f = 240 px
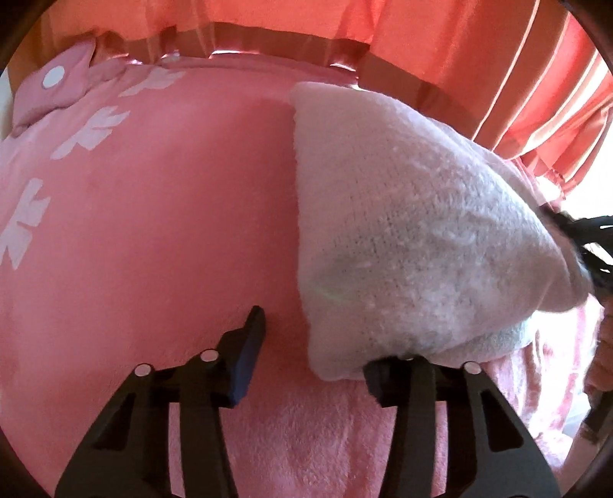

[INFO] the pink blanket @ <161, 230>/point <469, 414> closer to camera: Point <469, 414>
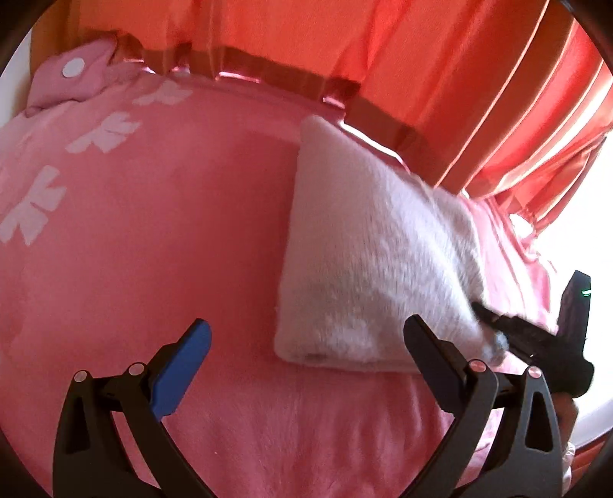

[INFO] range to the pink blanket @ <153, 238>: 17 cm
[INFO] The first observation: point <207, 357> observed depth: 8 cm
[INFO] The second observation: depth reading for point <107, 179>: 18 cm
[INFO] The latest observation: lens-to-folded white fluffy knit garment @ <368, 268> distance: 15 cm
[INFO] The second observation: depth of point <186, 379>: 8 cm
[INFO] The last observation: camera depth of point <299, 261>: 16 cm
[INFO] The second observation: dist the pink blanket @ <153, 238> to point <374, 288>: 18 cm
